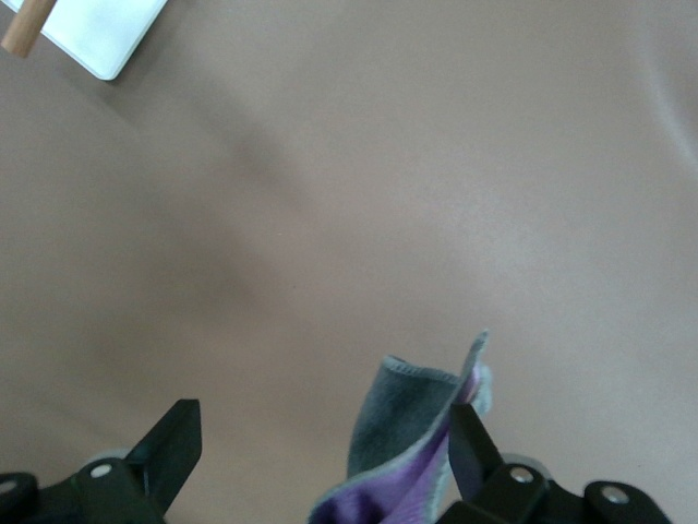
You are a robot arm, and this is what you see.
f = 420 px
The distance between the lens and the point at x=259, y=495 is 0.568 m.
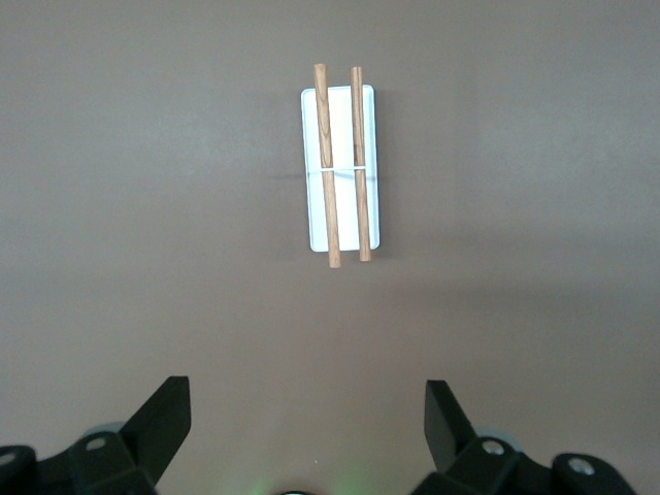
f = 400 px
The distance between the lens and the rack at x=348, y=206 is 0.607 m.
